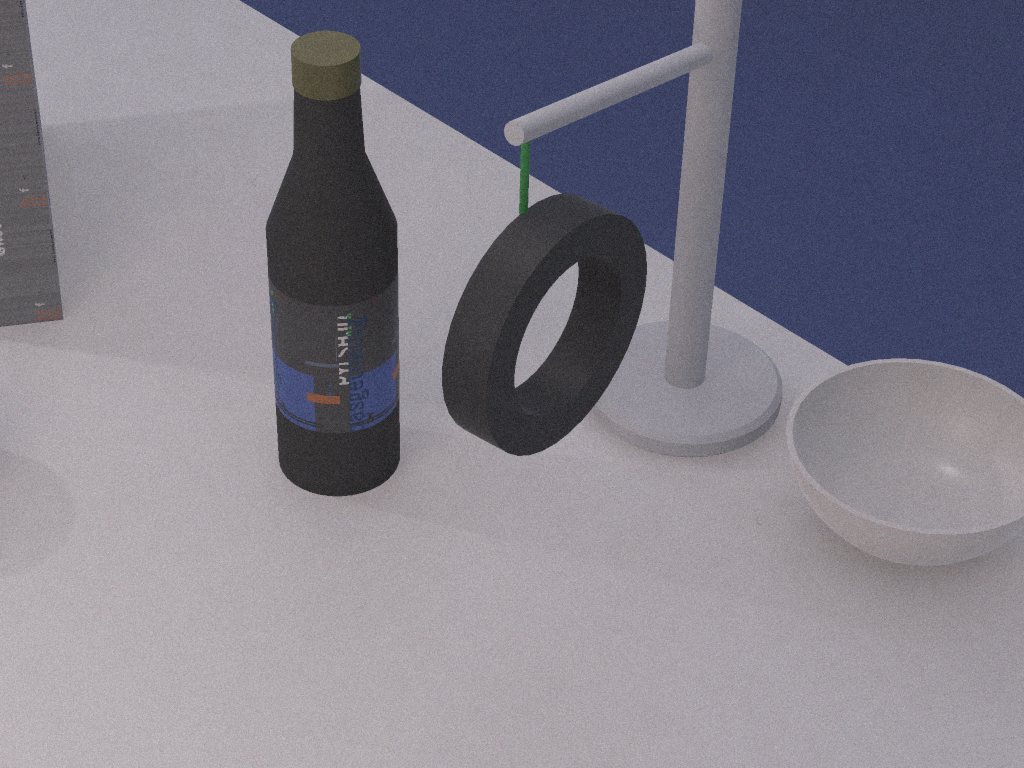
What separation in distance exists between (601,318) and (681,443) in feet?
0.401

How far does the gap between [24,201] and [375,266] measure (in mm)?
230

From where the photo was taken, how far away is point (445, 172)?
129.8 centimetres

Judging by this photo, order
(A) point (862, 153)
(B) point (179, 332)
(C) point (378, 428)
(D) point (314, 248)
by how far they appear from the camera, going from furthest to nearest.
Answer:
1. (A) point (862, 153)
2. (B) point (179, 332)
3. (C) point (378, 428)
4. (D) point (314, 248)

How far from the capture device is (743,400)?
3.661 ft

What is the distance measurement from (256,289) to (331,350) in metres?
0.198

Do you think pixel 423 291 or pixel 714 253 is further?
pixel 423 291

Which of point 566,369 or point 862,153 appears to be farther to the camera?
point 862,153

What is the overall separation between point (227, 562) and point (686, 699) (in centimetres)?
22.5

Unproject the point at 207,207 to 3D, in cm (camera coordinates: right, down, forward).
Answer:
(-17.4, -10.1, 126.4)

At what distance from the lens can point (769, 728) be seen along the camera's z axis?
962 millimetres

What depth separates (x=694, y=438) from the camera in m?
1.093

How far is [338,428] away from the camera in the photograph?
1.046 meters

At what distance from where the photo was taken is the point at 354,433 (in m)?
1.051

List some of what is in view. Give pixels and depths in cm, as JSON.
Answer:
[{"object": "bottle", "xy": [333, 286], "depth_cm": 99.5}]

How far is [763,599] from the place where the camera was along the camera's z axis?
3.361ft

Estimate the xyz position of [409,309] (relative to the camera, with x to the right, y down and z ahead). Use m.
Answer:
(-0.055, -0.040, 1.192)

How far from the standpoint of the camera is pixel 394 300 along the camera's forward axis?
1.025 metres
